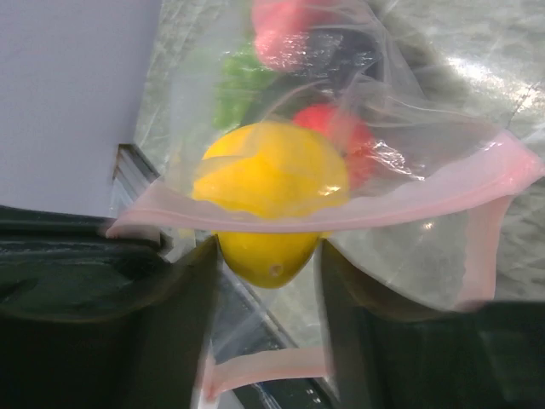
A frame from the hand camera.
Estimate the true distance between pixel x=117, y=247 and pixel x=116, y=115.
Around 58cm
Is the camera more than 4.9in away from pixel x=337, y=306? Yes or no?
No
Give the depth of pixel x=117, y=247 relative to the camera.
Around 10cm
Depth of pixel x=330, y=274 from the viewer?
Around 10cm
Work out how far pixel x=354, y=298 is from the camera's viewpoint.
Around 8cm
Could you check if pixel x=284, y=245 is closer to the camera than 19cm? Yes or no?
Yes
